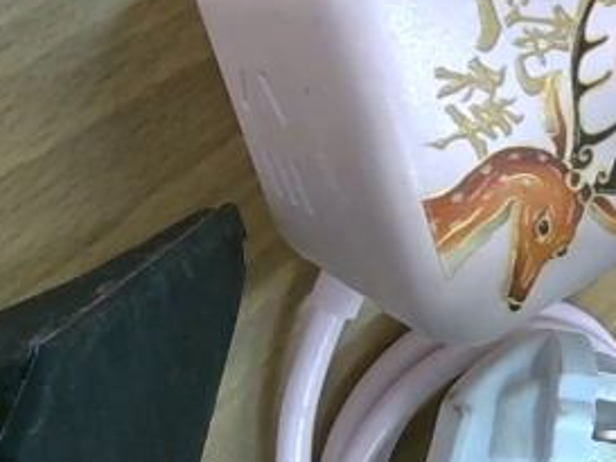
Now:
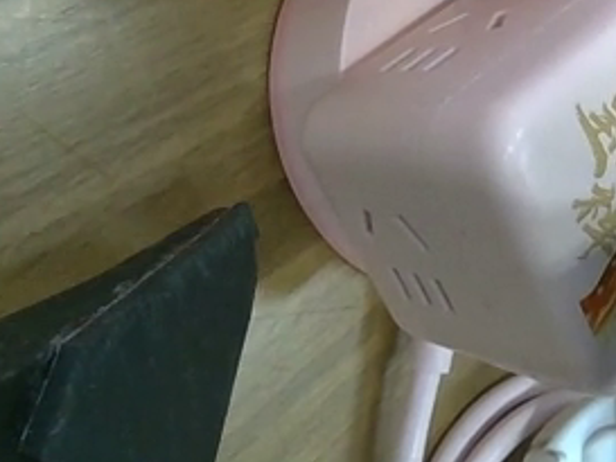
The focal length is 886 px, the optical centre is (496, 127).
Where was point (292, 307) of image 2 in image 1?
hidden
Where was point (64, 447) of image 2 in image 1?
on the gripper
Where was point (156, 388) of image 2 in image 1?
on the gripper
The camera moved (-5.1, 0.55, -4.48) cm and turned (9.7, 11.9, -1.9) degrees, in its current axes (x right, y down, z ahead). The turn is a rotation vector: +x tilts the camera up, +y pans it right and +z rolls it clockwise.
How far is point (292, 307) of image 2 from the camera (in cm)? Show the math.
Same point in image 1: hidden, so can't triangulate
Depth by eye ≈ 19.9 cm
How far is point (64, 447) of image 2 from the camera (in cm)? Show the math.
Same point in image 1: it moves with the camera, so can't triangulate
Depth by eye ≈ 8.5 cm
